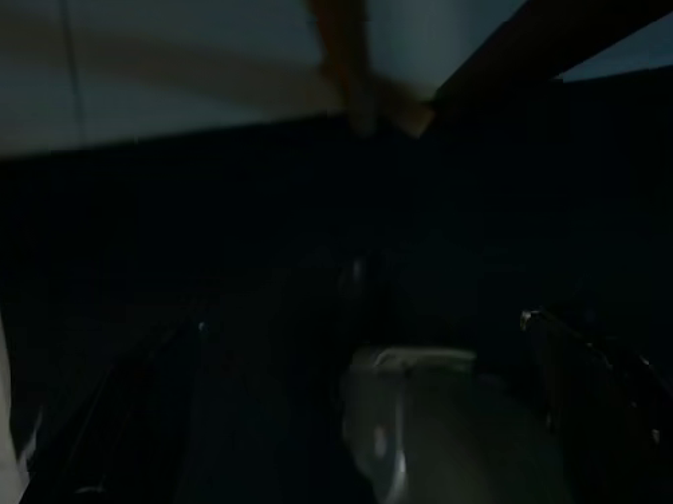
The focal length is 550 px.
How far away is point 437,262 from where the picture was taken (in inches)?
25.52

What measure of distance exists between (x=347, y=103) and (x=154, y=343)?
47.6 cm

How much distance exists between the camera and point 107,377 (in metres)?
0.086

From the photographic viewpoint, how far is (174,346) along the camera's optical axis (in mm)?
93

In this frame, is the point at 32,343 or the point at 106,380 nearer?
the point at 106,380

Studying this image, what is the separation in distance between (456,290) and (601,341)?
0.575 m

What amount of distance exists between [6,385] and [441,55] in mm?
656

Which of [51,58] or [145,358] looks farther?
[51,58]

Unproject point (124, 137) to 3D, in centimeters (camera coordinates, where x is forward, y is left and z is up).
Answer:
(62.3, 25.0, 13.6)

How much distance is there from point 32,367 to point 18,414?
6.3 cm

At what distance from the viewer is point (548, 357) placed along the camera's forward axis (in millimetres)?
98

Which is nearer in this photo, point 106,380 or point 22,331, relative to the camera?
point 106,380

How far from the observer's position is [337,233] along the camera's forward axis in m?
0.639

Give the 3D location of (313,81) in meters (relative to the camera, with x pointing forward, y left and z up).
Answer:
(0.623, 0.026, 0.199)

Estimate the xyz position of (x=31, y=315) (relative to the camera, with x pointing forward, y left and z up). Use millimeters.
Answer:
(631, 368, -77)

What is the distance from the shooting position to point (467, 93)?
521 millimetres

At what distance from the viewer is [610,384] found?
0.083 m

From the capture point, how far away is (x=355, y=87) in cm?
48.7

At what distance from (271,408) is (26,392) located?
302mm

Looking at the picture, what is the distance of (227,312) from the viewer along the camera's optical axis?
640 mm

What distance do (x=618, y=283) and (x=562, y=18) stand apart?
0.428 metres
